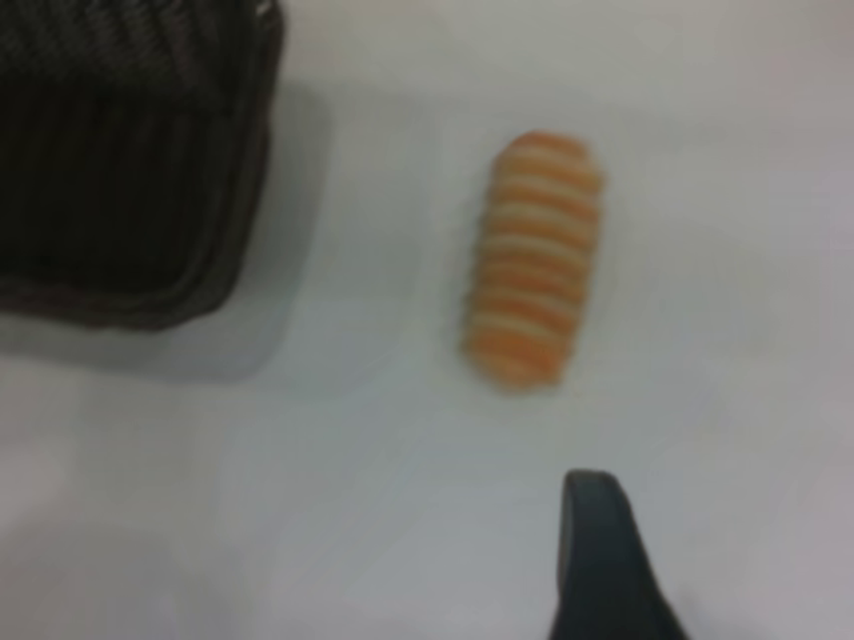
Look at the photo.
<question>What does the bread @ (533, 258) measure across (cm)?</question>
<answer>6.0 cm.</answer>
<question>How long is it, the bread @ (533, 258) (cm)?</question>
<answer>14.4 cm.</answer>
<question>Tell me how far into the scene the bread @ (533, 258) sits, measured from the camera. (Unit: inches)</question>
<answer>16.0 in.</answer>
